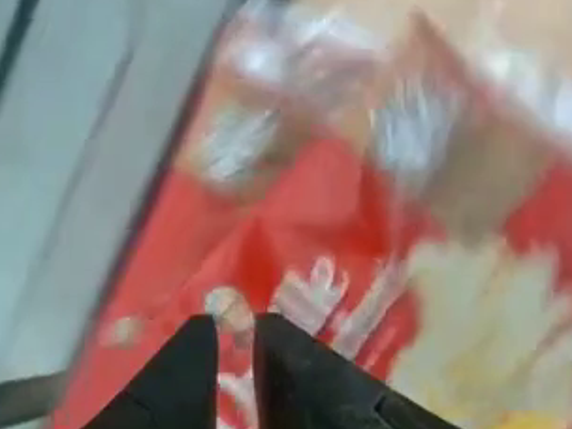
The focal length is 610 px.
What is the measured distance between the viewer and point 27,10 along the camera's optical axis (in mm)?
1482

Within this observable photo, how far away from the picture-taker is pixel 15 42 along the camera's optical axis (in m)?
1.491

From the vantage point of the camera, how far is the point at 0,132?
4.893 feet

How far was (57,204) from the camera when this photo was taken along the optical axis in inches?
55.35

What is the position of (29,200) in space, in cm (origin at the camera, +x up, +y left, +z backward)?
(3.7, 63.9, -144.2)

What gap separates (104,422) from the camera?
0.208 feet

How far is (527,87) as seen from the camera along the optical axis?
0.244 metres

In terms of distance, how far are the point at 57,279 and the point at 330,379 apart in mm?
1433

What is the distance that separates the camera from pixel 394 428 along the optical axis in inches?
2.63

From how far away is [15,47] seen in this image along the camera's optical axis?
1.490 meters

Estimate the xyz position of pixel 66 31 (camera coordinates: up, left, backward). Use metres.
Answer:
(0.445, 0.529, -1.424)

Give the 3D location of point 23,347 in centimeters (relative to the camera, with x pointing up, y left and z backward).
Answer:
(-33.1, 65.3, -142.5)

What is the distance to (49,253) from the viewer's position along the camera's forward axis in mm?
1409
